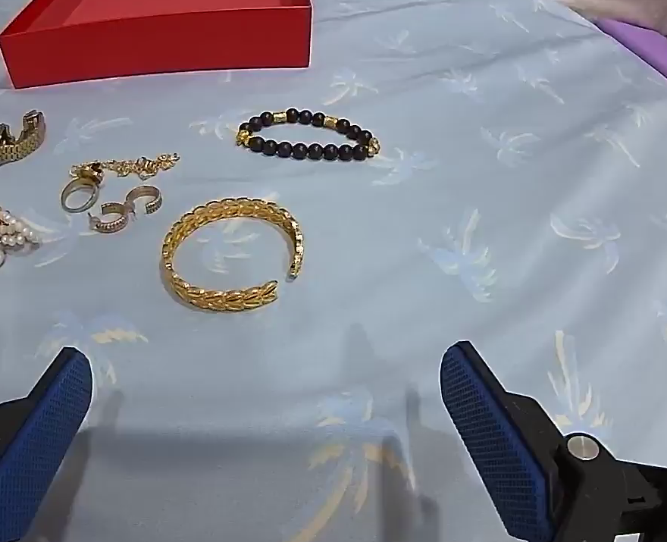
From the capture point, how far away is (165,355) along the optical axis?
0.155 meters

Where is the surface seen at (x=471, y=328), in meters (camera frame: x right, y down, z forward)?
(0.054, 0.023, 0.176)

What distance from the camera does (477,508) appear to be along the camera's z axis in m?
0.129

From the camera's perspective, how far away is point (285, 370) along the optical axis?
0.157 metres

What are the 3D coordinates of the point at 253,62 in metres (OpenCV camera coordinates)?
(-0.056, -0.152, 0.315)

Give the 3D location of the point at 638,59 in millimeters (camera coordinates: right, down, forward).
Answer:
(406, -253, 466)

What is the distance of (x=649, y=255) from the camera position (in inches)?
8.39

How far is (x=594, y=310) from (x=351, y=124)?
17.2 centimetres

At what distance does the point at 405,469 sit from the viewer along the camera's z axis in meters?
0.137

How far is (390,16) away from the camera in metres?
0.403

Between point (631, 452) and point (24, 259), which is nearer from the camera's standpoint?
point (631, 452)

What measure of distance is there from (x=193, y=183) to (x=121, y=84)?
0.461 feet

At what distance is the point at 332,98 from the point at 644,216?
215 mm

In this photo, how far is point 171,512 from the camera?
119 mm

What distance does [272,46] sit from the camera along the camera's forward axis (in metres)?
0.307

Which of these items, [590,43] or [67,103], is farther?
[590,43]

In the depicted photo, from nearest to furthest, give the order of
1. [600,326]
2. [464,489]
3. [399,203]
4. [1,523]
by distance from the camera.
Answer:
1. [1,523]
2. [464,489]
3. [600,326]
4. [399,203]

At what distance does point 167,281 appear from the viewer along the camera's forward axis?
17.8 centimetres

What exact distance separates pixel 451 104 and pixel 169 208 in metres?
0.200

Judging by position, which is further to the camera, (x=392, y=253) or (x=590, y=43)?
(x=590, y=43)

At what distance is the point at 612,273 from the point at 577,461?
0.161 metres

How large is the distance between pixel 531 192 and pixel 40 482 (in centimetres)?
24.9

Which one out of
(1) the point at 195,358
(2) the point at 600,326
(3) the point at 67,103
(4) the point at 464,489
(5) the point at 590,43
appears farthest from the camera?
(5) the point at 590,43
